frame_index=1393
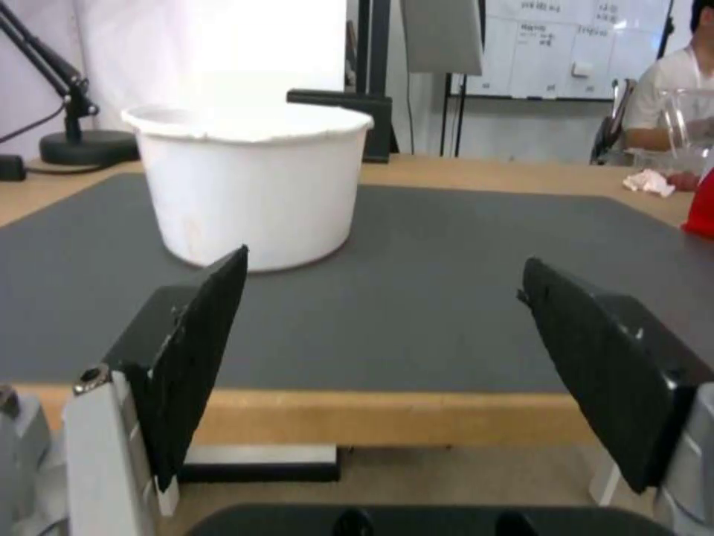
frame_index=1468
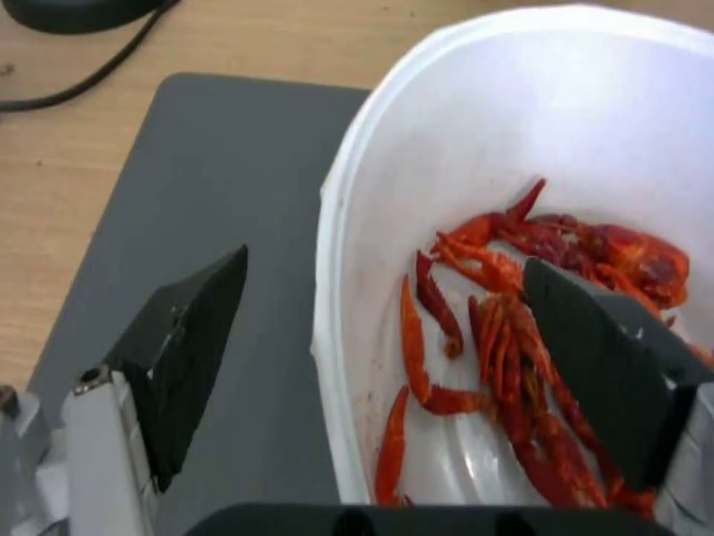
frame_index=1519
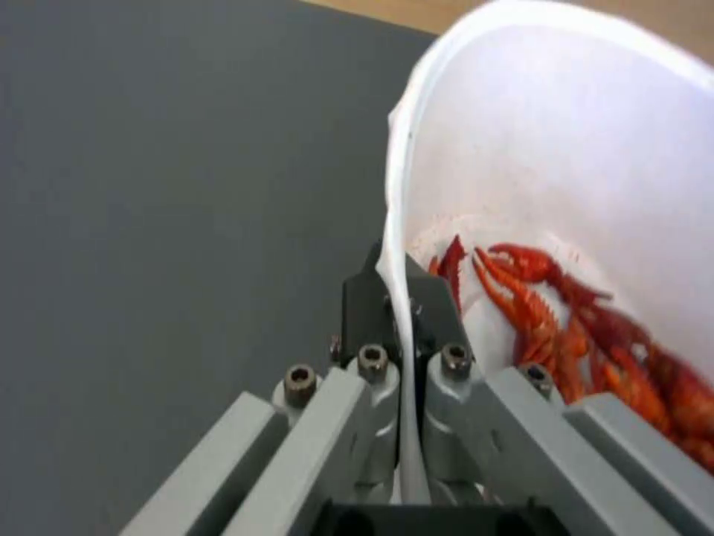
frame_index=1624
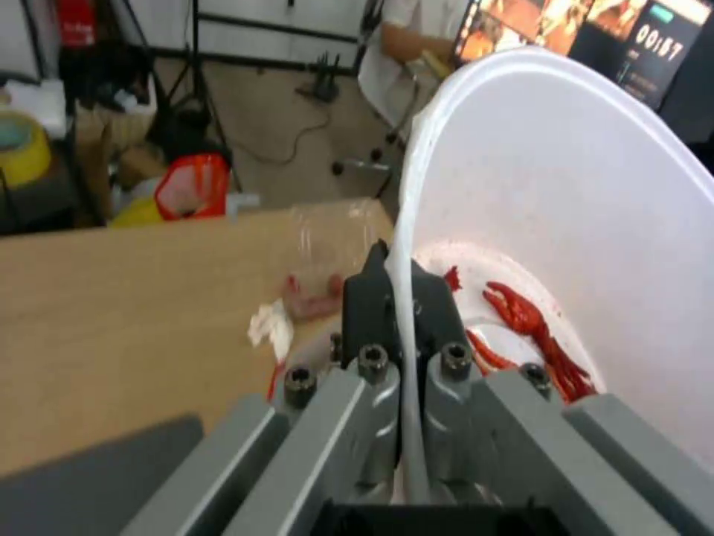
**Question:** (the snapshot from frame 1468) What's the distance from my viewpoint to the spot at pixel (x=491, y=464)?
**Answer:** 159 mm

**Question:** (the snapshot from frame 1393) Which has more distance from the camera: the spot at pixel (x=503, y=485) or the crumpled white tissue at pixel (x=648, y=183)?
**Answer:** the spot at pixel (x=503, y=485)

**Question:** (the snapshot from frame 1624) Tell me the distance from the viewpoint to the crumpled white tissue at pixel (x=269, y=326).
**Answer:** 533 mm

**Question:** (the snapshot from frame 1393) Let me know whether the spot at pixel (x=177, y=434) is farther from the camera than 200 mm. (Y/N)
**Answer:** N

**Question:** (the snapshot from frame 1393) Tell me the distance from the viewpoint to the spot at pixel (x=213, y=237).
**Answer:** 303 mm

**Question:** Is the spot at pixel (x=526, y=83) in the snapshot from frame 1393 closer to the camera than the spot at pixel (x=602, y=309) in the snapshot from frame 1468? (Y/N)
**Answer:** N

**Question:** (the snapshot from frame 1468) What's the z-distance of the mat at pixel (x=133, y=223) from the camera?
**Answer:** 225 mm

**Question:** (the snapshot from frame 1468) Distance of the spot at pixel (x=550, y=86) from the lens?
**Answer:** 183 mm

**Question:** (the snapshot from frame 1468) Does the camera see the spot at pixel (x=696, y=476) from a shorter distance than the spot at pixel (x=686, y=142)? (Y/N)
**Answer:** Y

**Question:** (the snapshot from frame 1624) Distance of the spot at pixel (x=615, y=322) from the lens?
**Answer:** 221 mm

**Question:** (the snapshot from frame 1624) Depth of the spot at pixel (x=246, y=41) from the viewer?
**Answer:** 2659 mm

